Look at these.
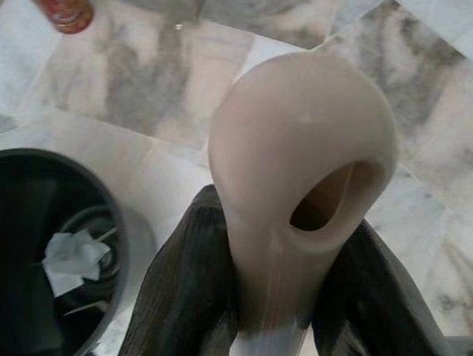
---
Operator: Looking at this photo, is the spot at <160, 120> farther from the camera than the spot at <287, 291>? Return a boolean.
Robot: true
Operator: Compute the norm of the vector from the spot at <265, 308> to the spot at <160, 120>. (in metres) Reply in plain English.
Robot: The estimated distance from the spot at <160, 120> to the spot at <265, 308> is 0.716 m.
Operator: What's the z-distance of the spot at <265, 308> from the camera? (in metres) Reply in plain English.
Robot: In this image, the depth of the spot at <265, 308> is roughly 0.068 m.
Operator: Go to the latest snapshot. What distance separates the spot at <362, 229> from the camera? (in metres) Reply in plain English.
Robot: The image puts the spot at <362, 229> at a depth of 0.066 m.
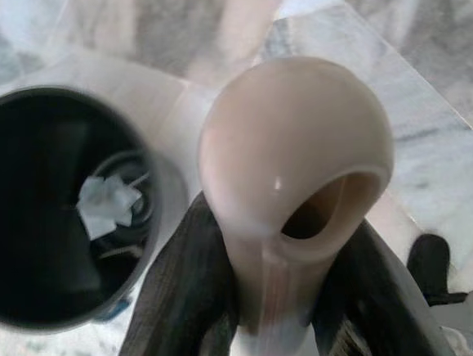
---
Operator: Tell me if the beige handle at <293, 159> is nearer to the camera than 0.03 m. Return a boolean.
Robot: false
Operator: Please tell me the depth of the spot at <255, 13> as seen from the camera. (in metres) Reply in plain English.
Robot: Seen from the camera, the spot at <255, 13> lies at a depth of 0.678 m.
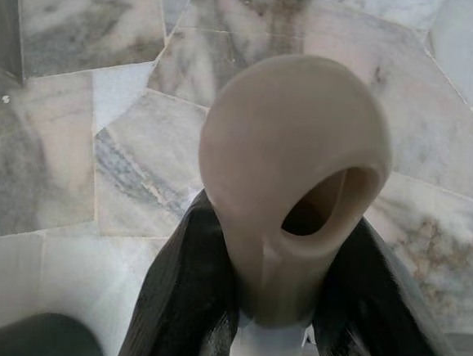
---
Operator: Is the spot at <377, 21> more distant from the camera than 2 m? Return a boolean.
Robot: false
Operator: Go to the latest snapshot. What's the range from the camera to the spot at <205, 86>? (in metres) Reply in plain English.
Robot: The estimated depth of the spot at <205, 86> from the camera is 0.709 m.
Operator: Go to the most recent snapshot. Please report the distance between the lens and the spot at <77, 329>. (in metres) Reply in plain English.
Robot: Relative to the camera, the spot at <77, 329> sits at a depth of 0.626 m.
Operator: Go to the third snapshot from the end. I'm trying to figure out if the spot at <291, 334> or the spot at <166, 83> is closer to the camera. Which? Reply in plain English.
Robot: Measured from the camera, the closer of the spot at <291, 334> and the spot at <166, 83> is the spot at <291, 334>.
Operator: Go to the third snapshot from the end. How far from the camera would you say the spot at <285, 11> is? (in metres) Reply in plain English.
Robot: Looking through the camera, the spot at <285, 11> is about 0.809 m away.
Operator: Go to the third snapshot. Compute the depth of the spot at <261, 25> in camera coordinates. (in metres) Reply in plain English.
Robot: The distance between the lens and the spot at <261, 25> is 0.725 m.
